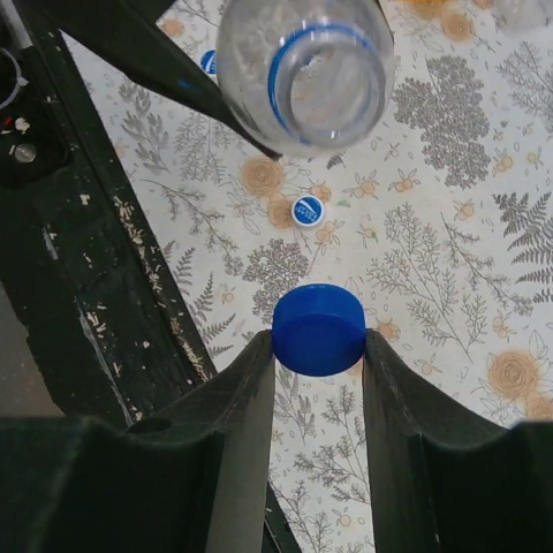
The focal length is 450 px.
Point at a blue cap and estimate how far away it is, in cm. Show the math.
Position in the image: (319, 331)
Edge pixels: (272, 330), (365, 330)
Size in pixels = 365 - 272 = 93 px
True size ≈ 2.8 cm
Depth = focal length × true size / size in pixels = 450 × 2.8 / 93 = 13.5 cm
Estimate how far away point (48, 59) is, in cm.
43.7
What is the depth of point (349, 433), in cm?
39.6
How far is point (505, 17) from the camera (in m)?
0.43
